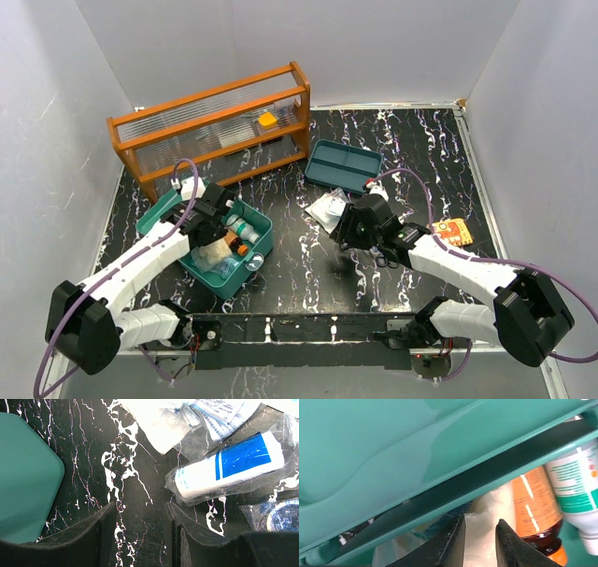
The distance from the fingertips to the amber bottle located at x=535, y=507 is 2 inches.
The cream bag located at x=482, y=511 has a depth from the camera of 6 inches.
